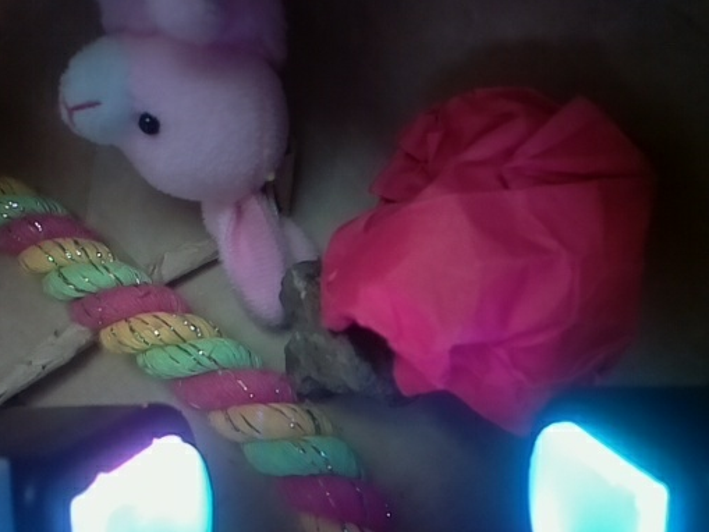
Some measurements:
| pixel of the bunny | [187, 106] |
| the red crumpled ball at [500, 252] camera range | 6.3 cm |
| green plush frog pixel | Not found |
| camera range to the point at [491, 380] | 7.0 cm |
